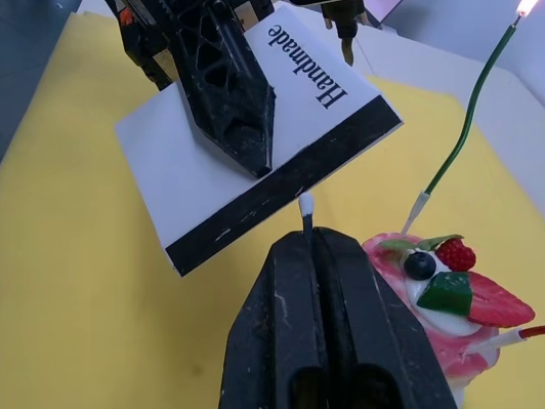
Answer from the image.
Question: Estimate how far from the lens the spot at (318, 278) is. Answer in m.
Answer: 0.079 m

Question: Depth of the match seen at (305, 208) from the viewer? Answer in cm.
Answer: 11.1 cm

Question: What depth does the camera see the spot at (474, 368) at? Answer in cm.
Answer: 18.5 cm

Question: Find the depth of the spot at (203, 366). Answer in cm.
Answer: 20.3 cm

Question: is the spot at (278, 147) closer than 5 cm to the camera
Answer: No

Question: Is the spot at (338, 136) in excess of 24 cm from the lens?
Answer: No

